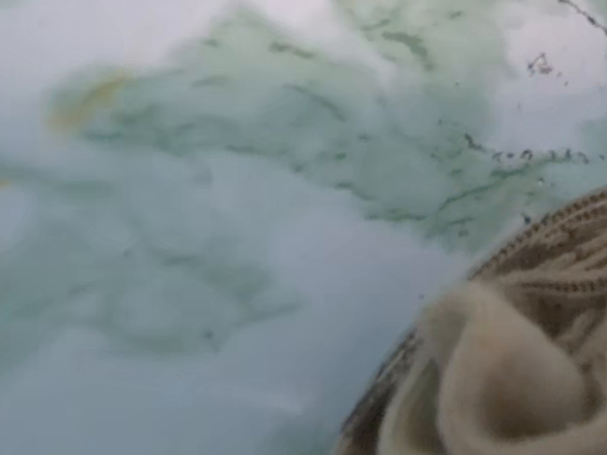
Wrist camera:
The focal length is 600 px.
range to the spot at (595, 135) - 10.5 cm.
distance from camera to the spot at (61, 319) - 8.8 cm.
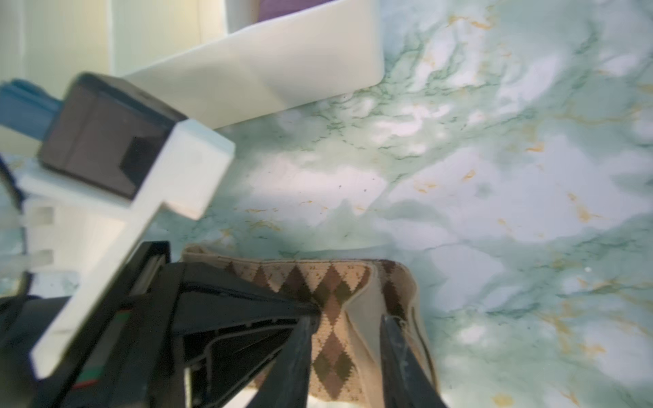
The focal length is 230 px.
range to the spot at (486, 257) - 13.6 cm.
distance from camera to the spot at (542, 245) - 13.0 cm.
